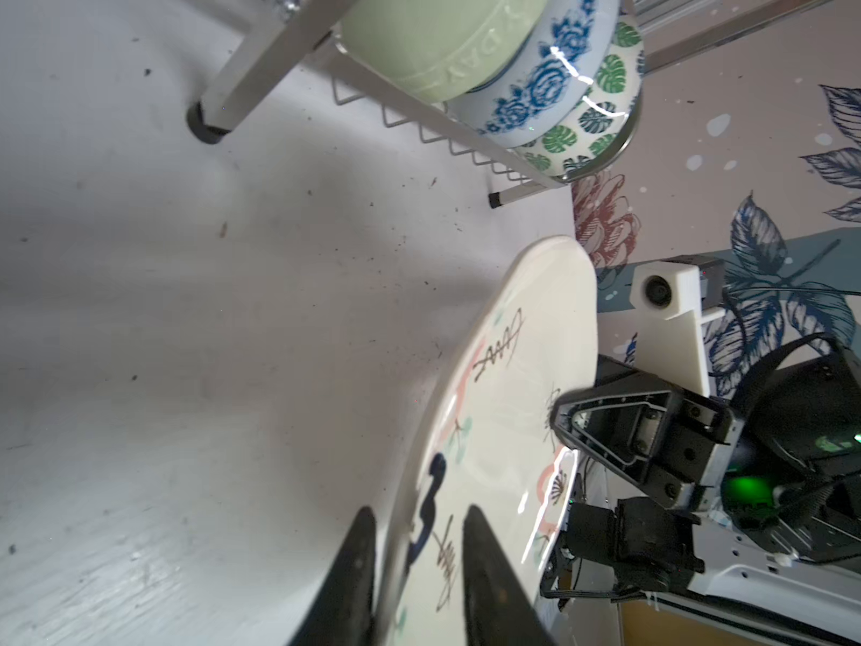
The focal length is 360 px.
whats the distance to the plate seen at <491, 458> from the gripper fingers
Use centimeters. Approx. 7.3cm.
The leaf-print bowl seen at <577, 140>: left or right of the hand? Right.
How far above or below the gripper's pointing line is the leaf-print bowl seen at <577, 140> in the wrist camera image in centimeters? Up by 7.4cm.
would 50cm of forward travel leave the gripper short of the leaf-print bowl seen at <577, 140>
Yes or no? No.
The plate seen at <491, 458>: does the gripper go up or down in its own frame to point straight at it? Down.
